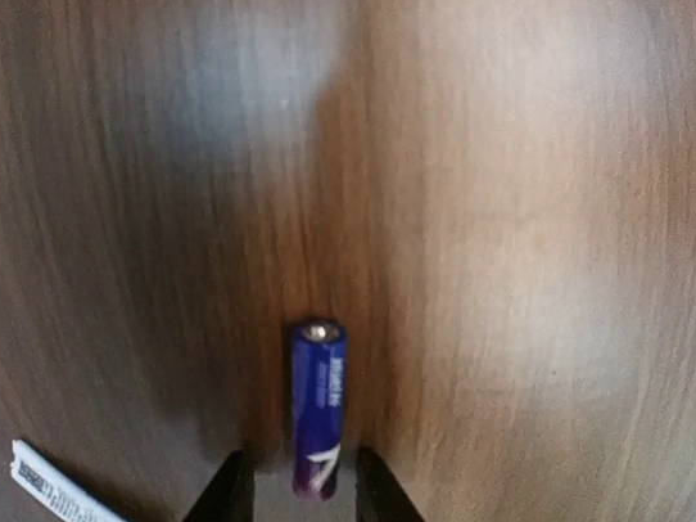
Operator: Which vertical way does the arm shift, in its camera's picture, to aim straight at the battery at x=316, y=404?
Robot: Up from the camera's view.
